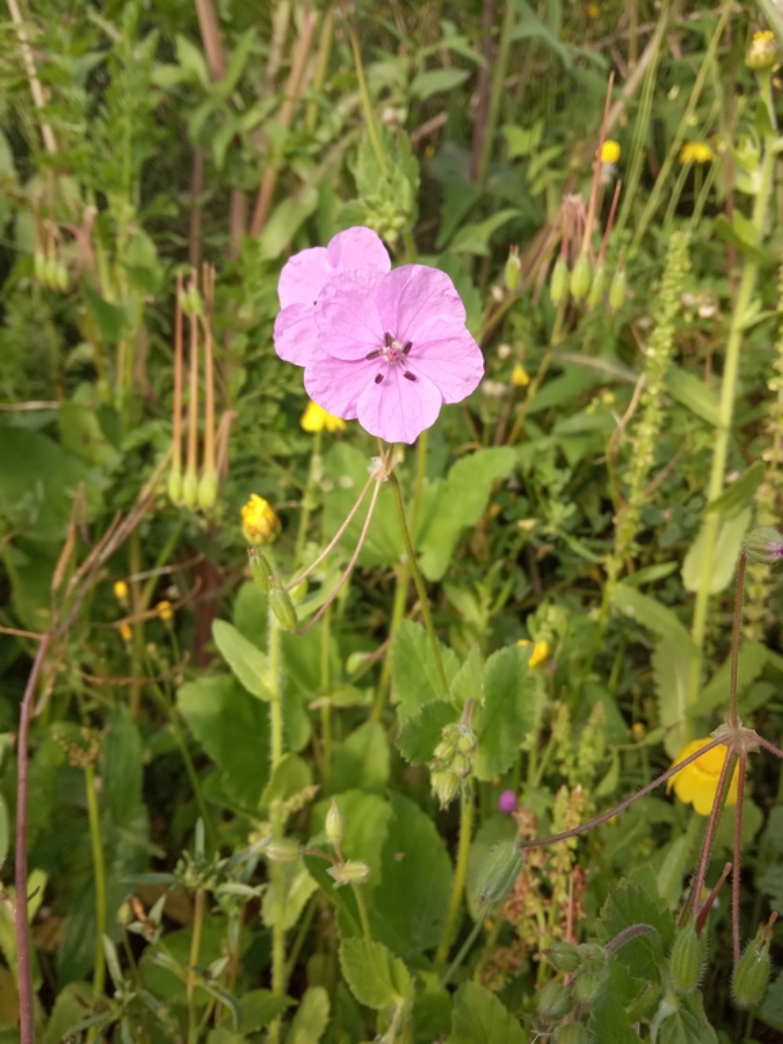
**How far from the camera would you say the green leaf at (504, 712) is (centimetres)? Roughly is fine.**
Approximately 18 centimeters

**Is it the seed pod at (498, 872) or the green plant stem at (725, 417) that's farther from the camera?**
The green plant stem

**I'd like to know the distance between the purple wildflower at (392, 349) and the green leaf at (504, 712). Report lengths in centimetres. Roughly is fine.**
Approximately 8 centimeters

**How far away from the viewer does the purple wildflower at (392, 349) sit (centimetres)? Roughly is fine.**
Approximately 16 centimeters

